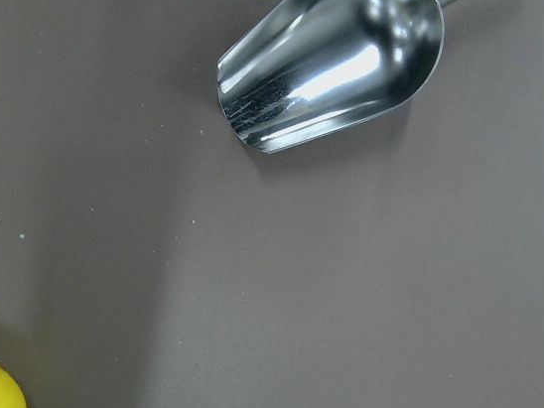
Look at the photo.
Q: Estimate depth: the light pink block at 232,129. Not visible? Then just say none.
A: none
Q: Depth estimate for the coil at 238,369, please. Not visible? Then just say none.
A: none
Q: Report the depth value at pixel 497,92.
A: Roughly 329 mm from the viewpoint.
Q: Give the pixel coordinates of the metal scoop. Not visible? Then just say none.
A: 332,64
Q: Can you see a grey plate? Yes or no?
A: No
